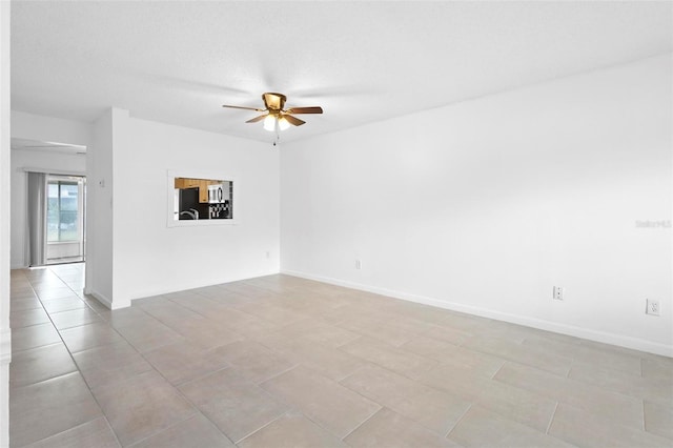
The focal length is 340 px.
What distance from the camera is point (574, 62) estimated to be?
2939 mm

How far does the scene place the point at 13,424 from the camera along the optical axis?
2.00 m

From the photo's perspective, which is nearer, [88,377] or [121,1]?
[121,1]

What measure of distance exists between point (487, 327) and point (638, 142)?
2155 mm

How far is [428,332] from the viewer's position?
3428 millimetres

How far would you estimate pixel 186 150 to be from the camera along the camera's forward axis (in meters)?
5.21

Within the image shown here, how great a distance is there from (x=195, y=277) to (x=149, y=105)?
2.59m

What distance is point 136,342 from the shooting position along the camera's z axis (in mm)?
3201

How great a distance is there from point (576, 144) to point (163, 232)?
5205mm

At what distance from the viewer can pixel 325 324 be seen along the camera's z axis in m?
3.70

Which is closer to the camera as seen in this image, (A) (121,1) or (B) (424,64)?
(A) (121,1)

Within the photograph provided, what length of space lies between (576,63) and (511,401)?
111 inches

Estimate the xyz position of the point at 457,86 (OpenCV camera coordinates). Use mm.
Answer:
(1253, -1416, 3508)

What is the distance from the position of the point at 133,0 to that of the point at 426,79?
8.08 ft

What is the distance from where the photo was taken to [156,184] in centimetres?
487

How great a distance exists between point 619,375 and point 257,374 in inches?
107

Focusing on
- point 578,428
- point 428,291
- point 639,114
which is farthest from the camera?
point 428,291

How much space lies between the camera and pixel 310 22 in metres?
2.32

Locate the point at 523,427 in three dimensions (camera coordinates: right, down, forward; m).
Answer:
(1.07, 1.17, 1.96)

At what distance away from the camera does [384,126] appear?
480cm

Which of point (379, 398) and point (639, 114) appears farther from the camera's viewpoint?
point (639, 114)

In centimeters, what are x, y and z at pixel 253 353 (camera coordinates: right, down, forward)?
(-72, 113, 296)

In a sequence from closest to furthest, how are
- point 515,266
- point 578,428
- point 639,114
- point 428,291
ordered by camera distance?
1. point 578,428
2. point 639,114
3. point 515,266
4. point 428,291
